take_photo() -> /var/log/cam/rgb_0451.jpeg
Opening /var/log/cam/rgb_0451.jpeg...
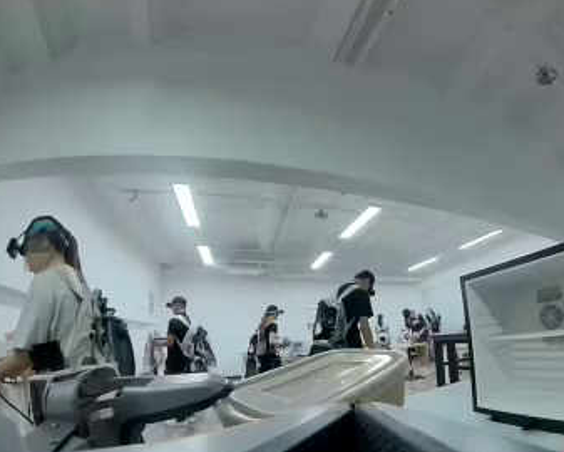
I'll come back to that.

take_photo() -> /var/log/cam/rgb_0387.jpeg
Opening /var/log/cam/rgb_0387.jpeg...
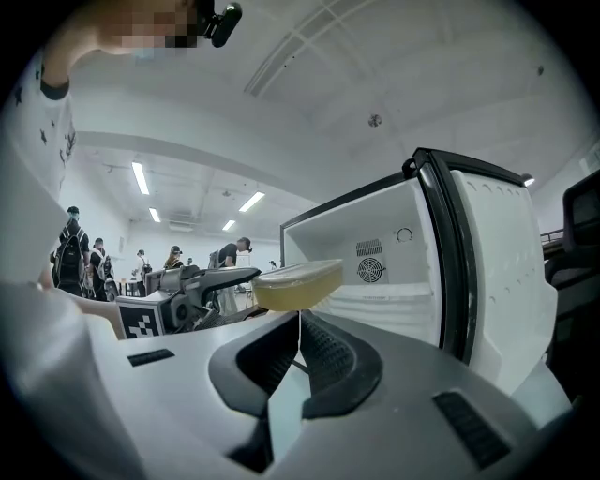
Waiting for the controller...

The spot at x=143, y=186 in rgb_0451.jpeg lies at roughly 3.5 m from the camera.
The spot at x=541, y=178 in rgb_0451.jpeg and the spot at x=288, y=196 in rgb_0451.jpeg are 3.5 m apart.
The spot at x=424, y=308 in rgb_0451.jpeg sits 4.7 m from the camera.
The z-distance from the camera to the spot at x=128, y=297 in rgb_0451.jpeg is 4.4 m.
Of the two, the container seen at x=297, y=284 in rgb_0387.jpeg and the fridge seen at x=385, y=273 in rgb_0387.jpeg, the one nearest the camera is the container.
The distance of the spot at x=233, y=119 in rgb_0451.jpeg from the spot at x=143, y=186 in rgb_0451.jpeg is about 2.3 m.
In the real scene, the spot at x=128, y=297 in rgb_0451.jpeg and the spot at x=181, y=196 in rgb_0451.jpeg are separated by 2.4 m, point to point.
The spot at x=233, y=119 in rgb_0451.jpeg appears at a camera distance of 1.8 m.
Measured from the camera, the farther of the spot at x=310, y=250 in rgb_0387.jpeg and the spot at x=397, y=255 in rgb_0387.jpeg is the spot at x=310, y=250 in rgb_0387.jpeg.
